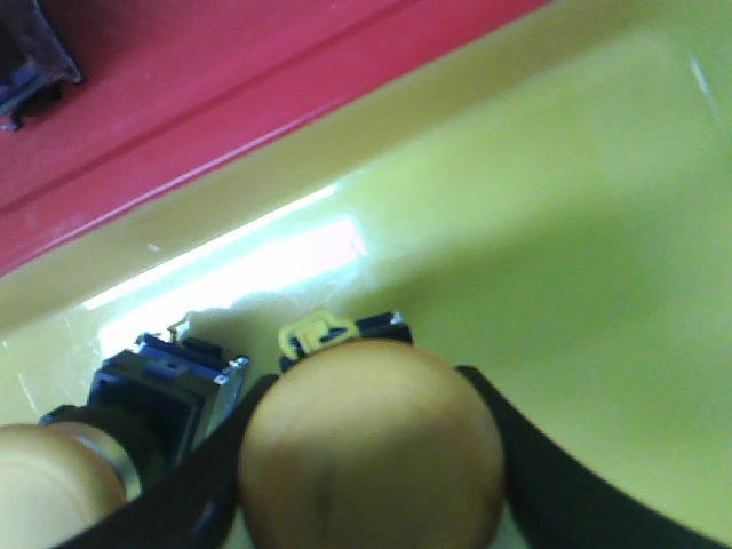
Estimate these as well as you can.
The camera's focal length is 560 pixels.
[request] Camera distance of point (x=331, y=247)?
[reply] 16.9 cm
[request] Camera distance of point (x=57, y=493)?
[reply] 10.1 cm
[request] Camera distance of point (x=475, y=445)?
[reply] 8.2 cm
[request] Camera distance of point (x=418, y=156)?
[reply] 16.4 cm
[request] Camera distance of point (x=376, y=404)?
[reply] 8.4 cm
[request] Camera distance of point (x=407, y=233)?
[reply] 16.6 cm
